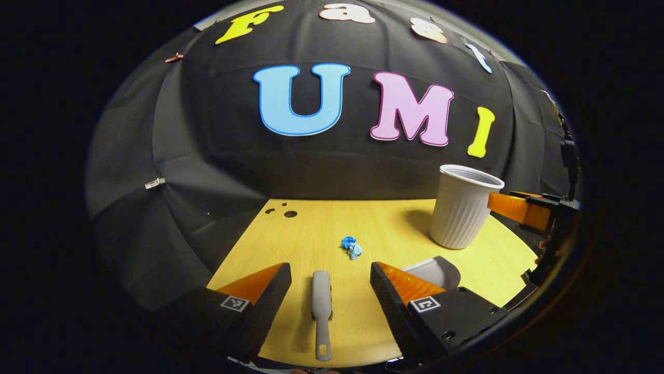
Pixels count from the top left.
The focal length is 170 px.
What's the distance between the surface at column 383, row 122 and the surface at column 329, row 225? Best guess: 443 mm.
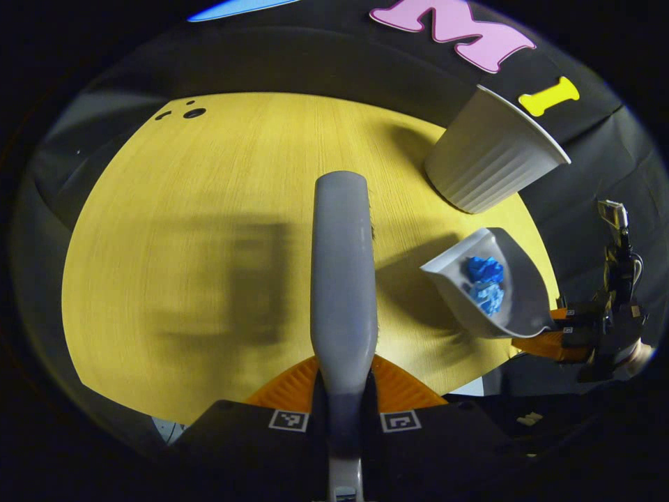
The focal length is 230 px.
What's the distance between the surface at column 288, row 409 and the surface at column 309, row 232? Best guess: 245 mm.
